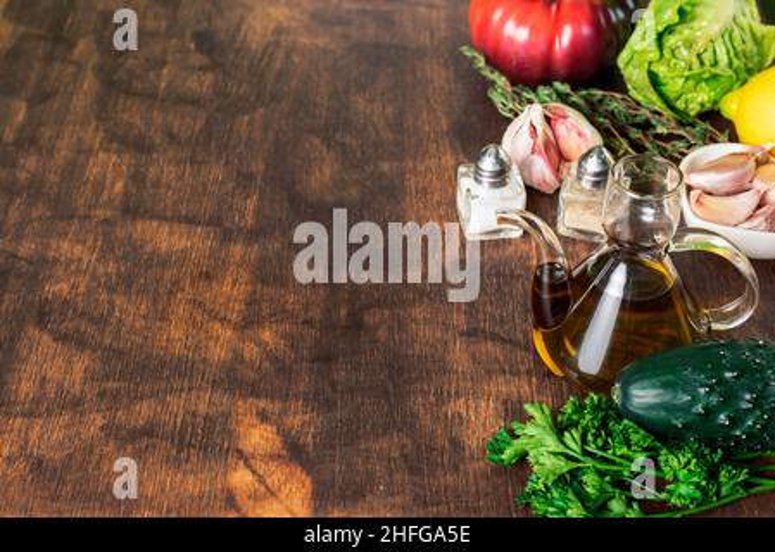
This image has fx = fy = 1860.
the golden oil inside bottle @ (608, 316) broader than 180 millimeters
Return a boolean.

False

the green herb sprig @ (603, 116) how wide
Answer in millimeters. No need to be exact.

34

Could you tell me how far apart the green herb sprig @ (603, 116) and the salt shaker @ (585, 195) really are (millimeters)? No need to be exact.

112

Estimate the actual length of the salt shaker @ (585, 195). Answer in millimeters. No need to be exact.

58

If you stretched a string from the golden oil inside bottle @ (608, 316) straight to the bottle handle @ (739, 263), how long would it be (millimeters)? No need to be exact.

77

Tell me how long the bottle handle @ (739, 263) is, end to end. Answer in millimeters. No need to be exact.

56

